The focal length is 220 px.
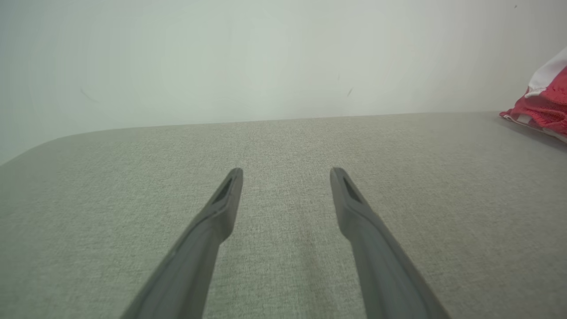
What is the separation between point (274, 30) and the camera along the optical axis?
17.29 inches

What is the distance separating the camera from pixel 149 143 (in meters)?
0.30

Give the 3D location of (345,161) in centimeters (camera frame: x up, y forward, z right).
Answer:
(0.9, 25.0, 7.2)

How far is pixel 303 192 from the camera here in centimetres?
20.6

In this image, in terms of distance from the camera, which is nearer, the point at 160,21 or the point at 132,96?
the point at 160,21

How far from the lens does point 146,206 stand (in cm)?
19.2

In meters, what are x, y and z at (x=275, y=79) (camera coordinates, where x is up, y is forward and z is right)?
(0.204, 0.493, -0.018)

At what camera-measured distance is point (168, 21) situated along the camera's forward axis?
15.98 inches

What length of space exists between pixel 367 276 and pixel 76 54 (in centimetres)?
61.8

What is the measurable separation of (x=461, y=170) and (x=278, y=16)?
0.42 m

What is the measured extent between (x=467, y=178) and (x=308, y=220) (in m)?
0.18

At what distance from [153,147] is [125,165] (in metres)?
0.04

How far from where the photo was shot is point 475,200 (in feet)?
0.65

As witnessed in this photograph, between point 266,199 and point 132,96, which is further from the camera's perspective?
point 132,96

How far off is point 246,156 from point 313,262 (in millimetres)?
150

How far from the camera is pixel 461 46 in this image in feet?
1.65

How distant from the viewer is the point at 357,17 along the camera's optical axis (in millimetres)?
445

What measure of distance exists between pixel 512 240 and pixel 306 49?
1.506 ft

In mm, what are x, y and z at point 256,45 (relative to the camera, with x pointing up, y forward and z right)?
(259, 450, -57)

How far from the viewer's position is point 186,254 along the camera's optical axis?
63 millimetres

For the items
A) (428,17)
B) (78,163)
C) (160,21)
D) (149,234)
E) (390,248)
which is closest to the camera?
(390,248)

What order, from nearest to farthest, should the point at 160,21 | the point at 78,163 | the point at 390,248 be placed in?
the point at 390,248 < the point at 78,163 < the point at 160,21

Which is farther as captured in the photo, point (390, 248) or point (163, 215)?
point (163, 215)
